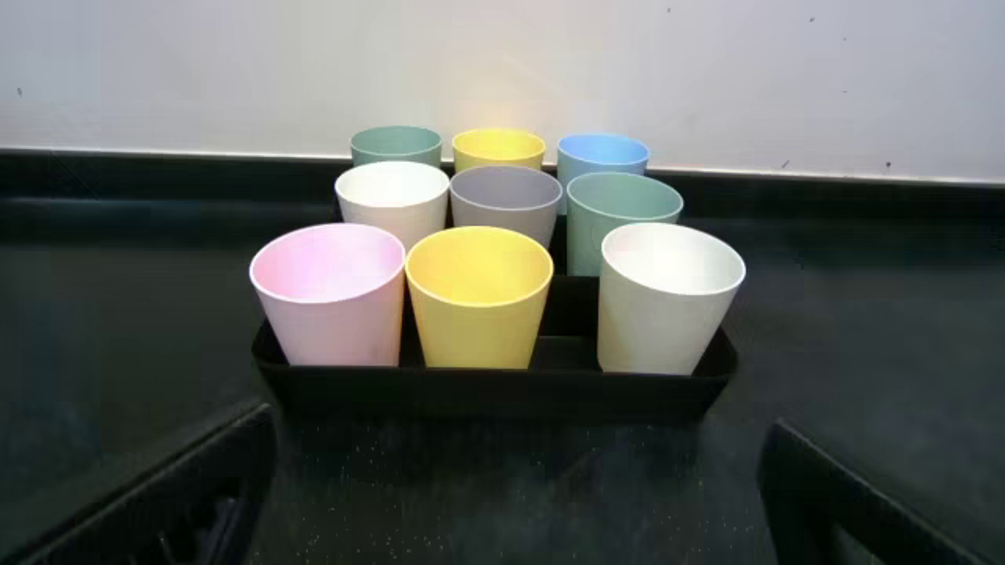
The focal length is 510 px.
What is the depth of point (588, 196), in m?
0.362
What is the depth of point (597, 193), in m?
0.363
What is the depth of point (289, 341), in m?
0.252
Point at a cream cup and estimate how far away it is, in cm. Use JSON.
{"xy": [669, 295], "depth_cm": 23.9}
